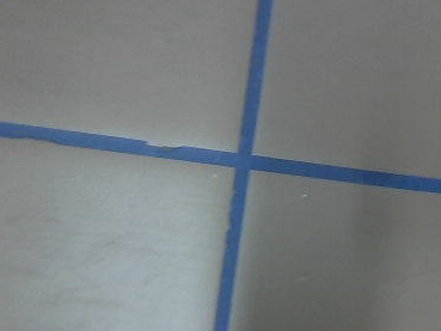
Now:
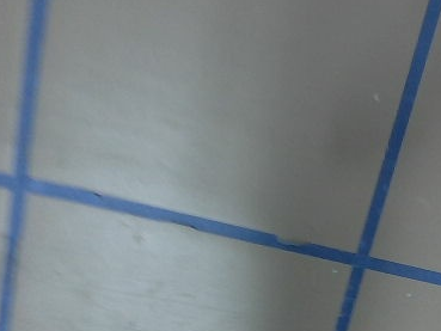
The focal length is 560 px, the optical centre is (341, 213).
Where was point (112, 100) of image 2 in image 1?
out of view
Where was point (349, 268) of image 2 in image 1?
[231, 170]
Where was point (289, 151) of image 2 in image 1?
[146, 44]
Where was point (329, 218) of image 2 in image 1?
[200, 115]
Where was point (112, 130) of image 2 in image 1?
out of view
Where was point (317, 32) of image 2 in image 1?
out of view
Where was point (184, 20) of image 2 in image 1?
out of view
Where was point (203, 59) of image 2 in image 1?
out of view
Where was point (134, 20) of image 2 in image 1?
out of view
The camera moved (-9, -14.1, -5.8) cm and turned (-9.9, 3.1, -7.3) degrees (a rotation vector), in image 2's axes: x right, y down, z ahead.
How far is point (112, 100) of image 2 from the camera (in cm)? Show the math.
Same point in image 1: out of view, so can't triangulate
Estimated depth ≈ 36.4 cm
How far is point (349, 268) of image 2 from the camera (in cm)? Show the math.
Same point in image 1: (231, 170)
Lens distortion: small
With the camera's turn undone = (231, 170) rotated by (9.9, -3.1, 7.3) degrees = (208, 53)
Shift in y = 53 - 268 = -215 px
Pixels from centre = 53 - 213 = -160 px
Depth = (focal length × move down - pixels from centre × move ahead) / shift = (560 × (-14.1) - (-160) × (-5.8)) / (-215) = (-7896 - 928) / (-215) = -8824 / (-215) = 41.0 cm
